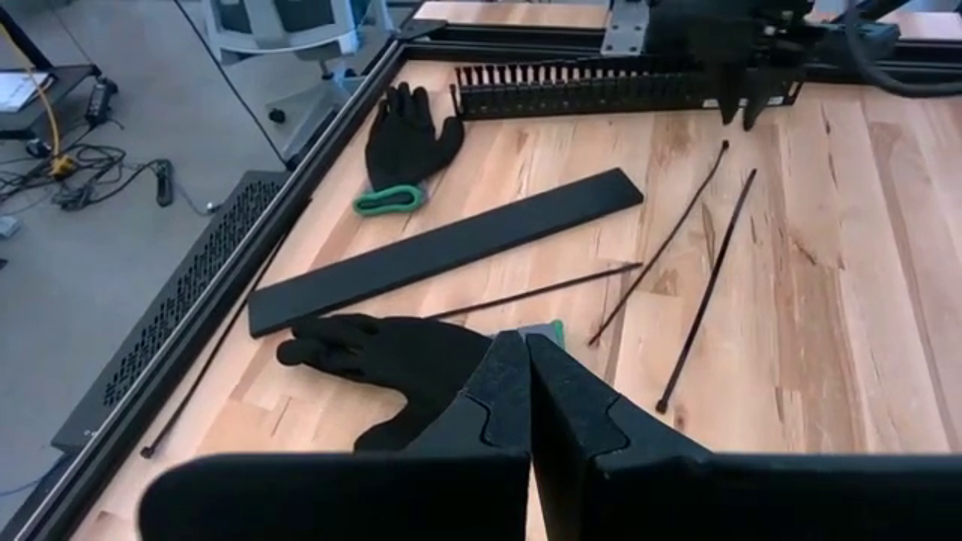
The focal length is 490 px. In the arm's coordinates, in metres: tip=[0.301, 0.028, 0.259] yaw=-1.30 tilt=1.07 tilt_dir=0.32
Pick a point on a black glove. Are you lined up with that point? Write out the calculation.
Black glove: at (400, 361)
Spot straight below the gripper: below the image
Offset right in the image ≈ -0.100 m
Offset up in the image ≈ 0.145 m
Image right, in the arm's axes = (cos(yaw), sin(yaw)) = (cos(-1.30), sin(-1.30)) = (0.267, -0.964)
Image up, in the arm's axes = (-sin(yaw), cos(yaw)) = (0.964, 0.267)
Move = offset right × image right + offset up × image up = -0.100 × (0.267, -0.964) + 0.145 × (0.964, 0.267) = (0.113, 0.135) m
Goal = tip + move = (0.301, 0.028) + (0.113, 0.135) = (0.414, 0.163) m
Distance to move = √(0.113² + 0.135²) = 0.176 m
Lined up (within 0.02 m)? 0.176 ≥ 0.02, so no
